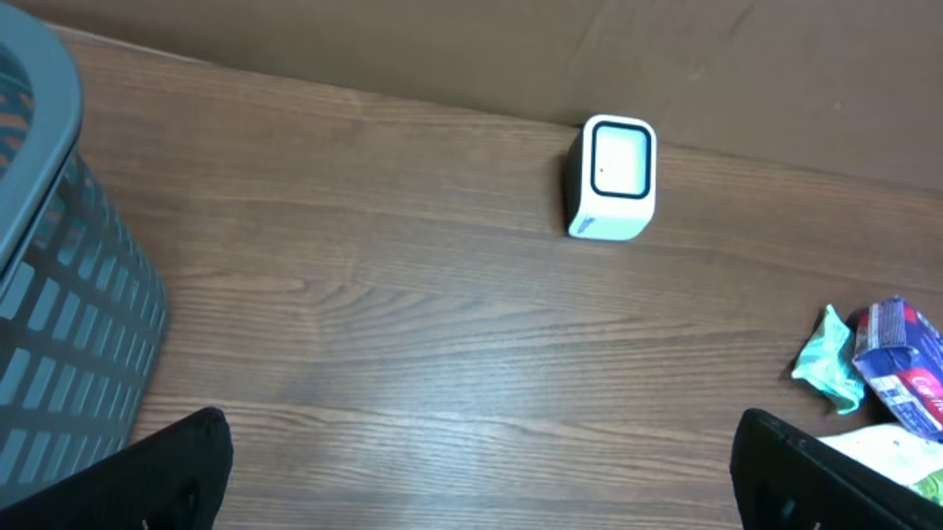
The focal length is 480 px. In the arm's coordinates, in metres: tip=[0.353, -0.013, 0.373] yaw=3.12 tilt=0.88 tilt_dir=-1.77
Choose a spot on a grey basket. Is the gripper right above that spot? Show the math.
Grey basket: pixel (83, 295)
Where the gripper would land: (379, 461)
Error right in the picture ≈ -0.193 m
Error up in the picture ≈ 0.087 m
Picture right, in the arm's axes = (cos(yaw), sin(yaw)) = (cos(3.12), sin(3.12)) = (-1.000, 0.022)
Picture up, in the arm's axes = (-sin(yaw), cos(yaw)) = (-0.022, -1.000)
Move = error right × picture right + error up × picture up = -0.193 × (-1.000, 0.022) + 0.087 × (-0.022, -1.000) = (0.191, -0.091) m
Goal = tip + move = (0.353, -0.013) + (0.191, -0.091) = (0.544, -0.104) m
Distance to move = √(0.191² + (-0.091)²) = 0.212 m
Lined up (within 0.02 m)? 0.212 ≥ 0.02, so no
